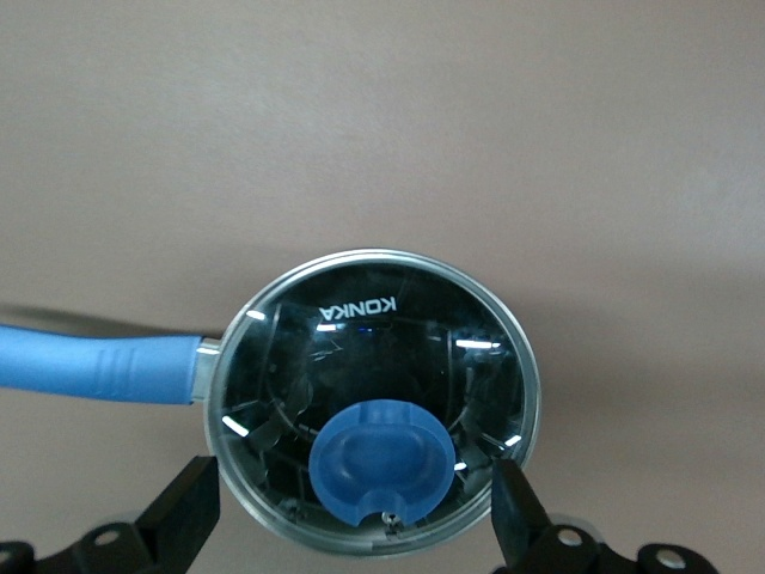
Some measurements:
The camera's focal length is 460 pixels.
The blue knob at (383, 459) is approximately 6.0 cm in width.
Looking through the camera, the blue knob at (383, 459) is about 19.0 cm away.
